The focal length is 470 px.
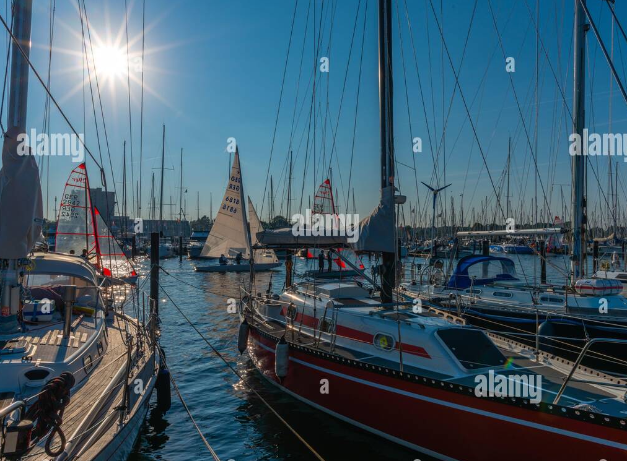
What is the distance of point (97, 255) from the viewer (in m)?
22.6

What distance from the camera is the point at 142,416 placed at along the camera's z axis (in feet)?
29.9

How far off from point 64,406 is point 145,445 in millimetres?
4419

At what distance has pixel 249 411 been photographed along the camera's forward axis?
37.8 ft

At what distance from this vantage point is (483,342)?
9.19 metres

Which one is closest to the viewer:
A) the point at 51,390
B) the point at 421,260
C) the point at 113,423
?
the point at 51,390

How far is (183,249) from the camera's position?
78.4m

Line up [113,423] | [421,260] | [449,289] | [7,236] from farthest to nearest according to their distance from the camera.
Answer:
[421,260], [449,289], [7,236], [113,423]

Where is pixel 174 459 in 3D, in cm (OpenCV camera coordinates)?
(-271, 448, 913)

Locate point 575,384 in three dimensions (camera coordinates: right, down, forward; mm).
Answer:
(4554, 2677, 7993)

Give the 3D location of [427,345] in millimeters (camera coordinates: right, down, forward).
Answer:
(2186, 2204, 8908)

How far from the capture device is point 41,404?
5430 mm

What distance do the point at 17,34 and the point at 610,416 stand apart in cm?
1216

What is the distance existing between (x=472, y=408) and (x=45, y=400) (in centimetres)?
608

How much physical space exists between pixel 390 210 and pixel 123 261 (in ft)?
98.9

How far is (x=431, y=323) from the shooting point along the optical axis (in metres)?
9.53

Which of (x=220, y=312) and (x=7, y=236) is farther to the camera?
(x=220, y=312)

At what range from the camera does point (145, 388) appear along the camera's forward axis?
9.70 metres

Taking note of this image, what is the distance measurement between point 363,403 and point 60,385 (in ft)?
18.4

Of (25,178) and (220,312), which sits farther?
(220,312)

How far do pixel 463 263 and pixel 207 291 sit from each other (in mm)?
21543

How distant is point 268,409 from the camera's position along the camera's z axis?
1160 centimetres

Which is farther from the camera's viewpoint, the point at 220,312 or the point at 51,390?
the point at 220,312
